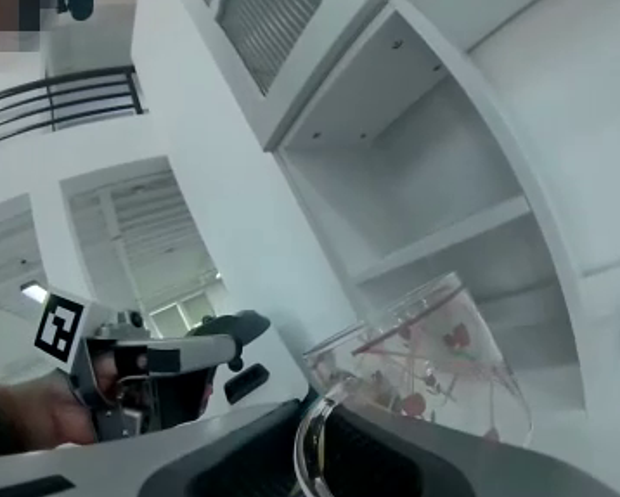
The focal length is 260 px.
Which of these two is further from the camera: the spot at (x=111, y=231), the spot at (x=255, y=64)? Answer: the spot at (x=111, y=231)
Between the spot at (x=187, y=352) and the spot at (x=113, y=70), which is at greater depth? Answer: the spot at (x=113, y=70)
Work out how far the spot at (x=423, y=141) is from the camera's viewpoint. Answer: about 47.6 cm
